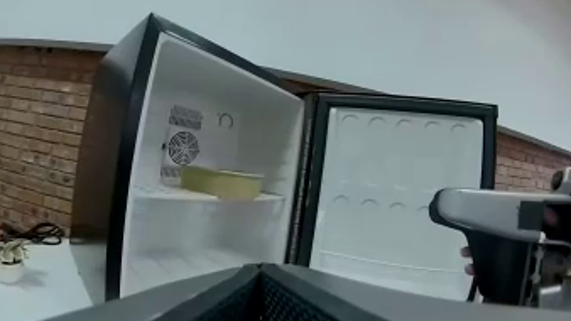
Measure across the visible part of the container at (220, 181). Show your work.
Physical span ≈ 17.0 cm
Opposite edges: (179, 178), (261, 189)
Span in pixels = sqrt((261 - 179)^2 + (189 - 178)^2) = 83 px
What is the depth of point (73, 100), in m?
1.00
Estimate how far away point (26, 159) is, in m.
0.95
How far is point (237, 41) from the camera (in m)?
0.97
